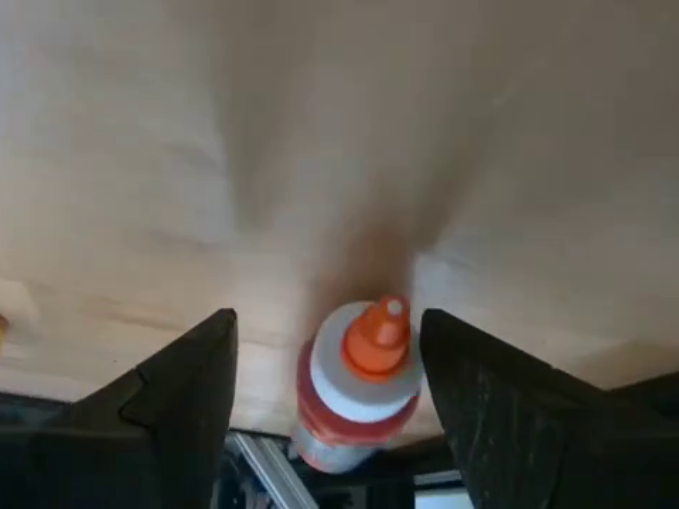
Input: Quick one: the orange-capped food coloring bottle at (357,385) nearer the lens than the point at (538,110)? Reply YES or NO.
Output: NO
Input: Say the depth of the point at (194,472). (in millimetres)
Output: about 70 mm
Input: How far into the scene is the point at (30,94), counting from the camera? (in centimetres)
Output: about 6.7 cm
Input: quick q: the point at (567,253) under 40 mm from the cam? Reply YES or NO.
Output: NO
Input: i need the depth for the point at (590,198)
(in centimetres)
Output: about 8.2 cm
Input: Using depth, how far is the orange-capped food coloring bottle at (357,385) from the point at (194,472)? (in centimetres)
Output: about 4.3 cm
